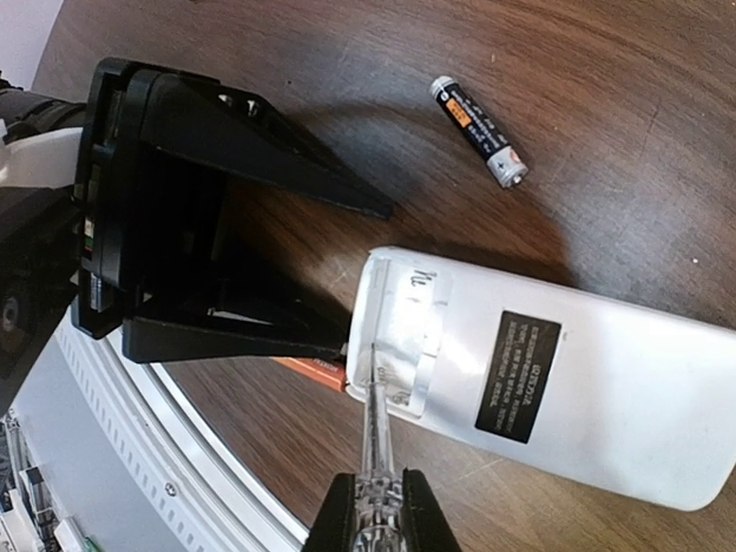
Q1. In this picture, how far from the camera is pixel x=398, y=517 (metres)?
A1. 0.074

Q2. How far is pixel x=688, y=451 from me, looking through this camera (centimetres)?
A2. 7.7

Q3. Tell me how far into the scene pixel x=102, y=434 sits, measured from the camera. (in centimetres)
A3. 27.2

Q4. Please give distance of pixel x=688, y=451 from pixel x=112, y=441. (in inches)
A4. 14.1

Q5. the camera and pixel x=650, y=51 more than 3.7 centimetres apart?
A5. Yes

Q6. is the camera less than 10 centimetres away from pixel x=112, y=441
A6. No

